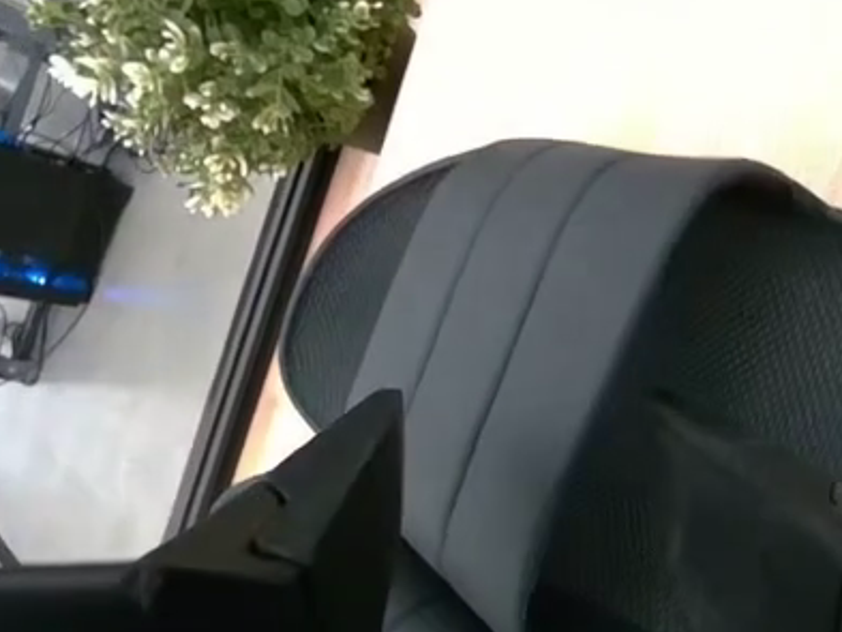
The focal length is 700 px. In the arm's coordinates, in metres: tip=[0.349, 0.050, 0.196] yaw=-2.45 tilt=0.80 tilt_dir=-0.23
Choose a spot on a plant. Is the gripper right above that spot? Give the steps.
Plant: pixel (228, 18)
Going straight down, the gripper lands at: (525, 413)
Error right in the image ≈ -0.150 m
Error up in the image ≈ 0.163 m
Image right, in the arm's axes = (cos(yaw), sin(yaw)) = (cos(-2.45), sin(-2.45)) = (-0.770, -0.638)
Image up, in the arm's axes = (-sin(yaw), cos(yaw)) = (0.638, -0.770)
Move = error right × image right + error up × image up = -0.150 × (-0.770, -0.638) + 0.163 × (0.638, -0.770) = (0.219, -0.030) m
New position = tip + move = (0.349, 0.050) + (0.219, -0.030) = (0.568, 0.020) m
Distance to move = √(0.219² + (-0.030)²) = 0.221 m
Lined up (within 0.02 m)? 0.221 ≥ 0.02, so no
